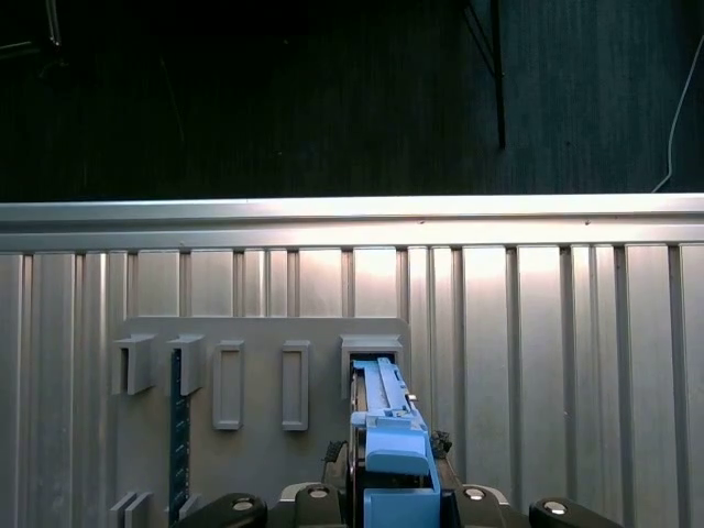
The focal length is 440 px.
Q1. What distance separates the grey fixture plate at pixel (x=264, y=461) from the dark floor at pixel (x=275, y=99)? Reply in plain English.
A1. The grey fixture plate at pixel (x=264, y=461) and the dark floor at pixel (x=275, y=99) are 39.9 in apart.

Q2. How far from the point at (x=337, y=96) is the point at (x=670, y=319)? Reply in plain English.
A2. distance from the point at (x=670, y=319) to the point at (x=337, y=96) is roughly 38.4 in

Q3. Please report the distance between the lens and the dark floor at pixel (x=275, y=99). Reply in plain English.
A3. The range from the camera to the dark floor at pixel (x=275, y=99) is 44.3 in.

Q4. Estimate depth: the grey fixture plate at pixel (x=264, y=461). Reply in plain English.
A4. Judging by eye, the grey fixture plate at pixel (x=264, y=461) is 11.8 in from the camera.

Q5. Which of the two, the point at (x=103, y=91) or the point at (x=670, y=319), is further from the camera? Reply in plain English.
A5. Given the point at (x=103, y=91) and the point at (x=670, y=319), the farther one from the lens is the point at (x=103, y=91).

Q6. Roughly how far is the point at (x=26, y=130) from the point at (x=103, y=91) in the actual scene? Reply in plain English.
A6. The Euclidean distance from the point at (x=26, y=130) to the point at (x=103, y=91) measures 9.0 in.

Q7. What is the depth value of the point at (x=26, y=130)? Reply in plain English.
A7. In camera coordinates, the point at (x=26, y=130) has a depth of 45.0 in.

